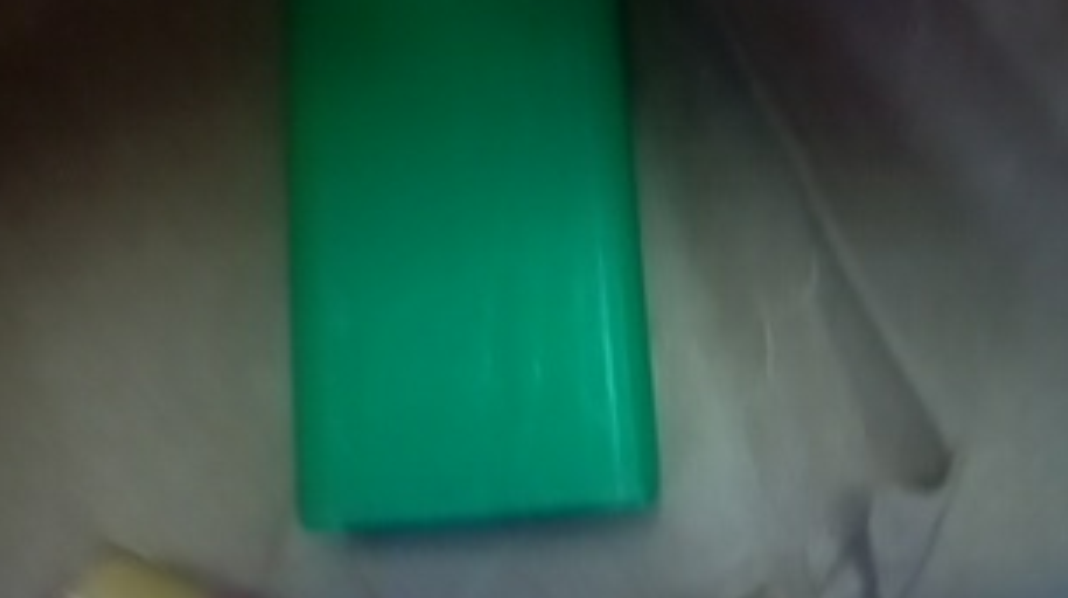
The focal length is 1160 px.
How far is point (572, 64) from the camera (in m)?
0.099
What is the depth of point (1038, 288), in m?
0.103
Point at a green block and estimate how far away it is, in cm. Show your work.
Position in the image: (467, 222)
Edges: (290, 186), (632, 162)
Apparent size = √((632 - 290)² + (186 - 162)²) = 343 px
Real size ≈ 2.9 cm
Depth = focal length · real size / apparent size = 1160 · 2.9 / 343 = 9.8 cm
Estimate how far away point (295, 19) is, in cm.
10.1
